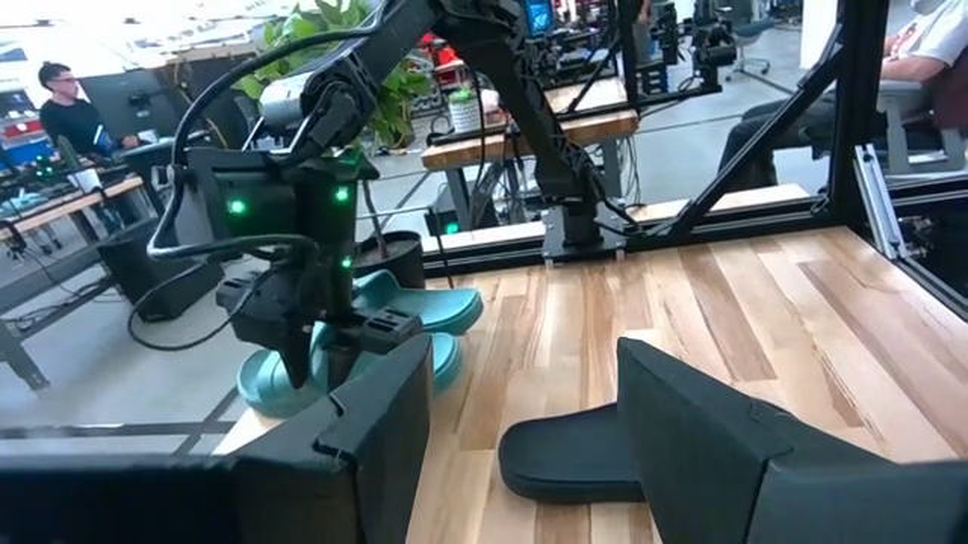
How far is the black slide from the end effector fingertips (millimeters)? A rough figure will do.
343

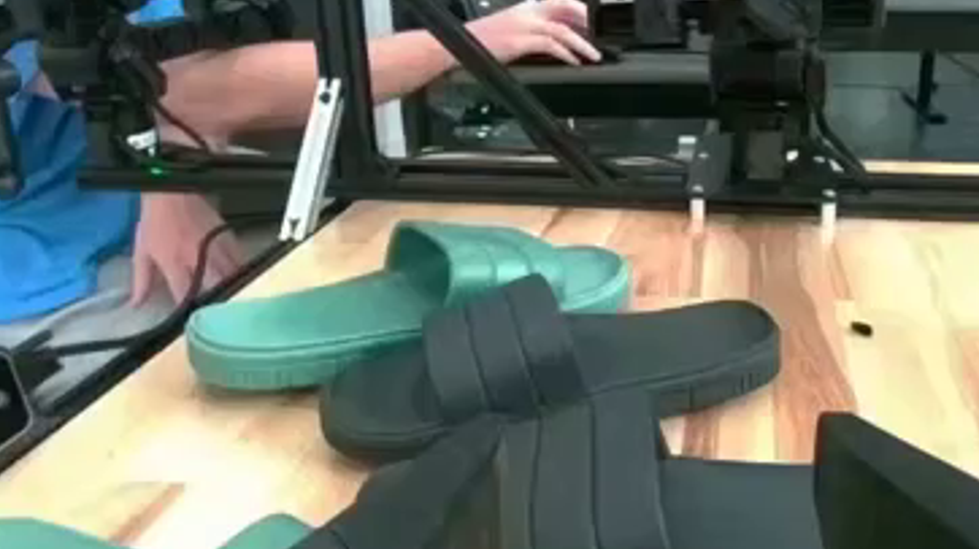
How far is the black slide at (509, 361) from the end effector fingertips (millimeters)? A rough figure will do.
300

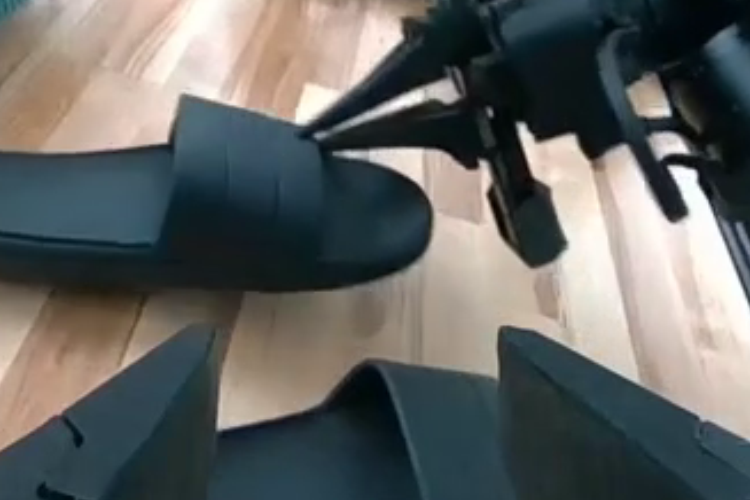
How far is the black slide at (221, 212) from the end effector fingertips (millimeters)? A rough figure will do.
231

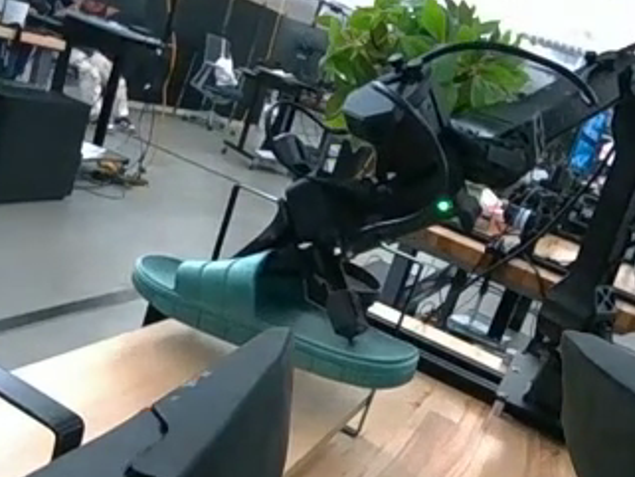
How far is the teal slide from the end effector fingertips (millimeters)? A rough figure will do.
413

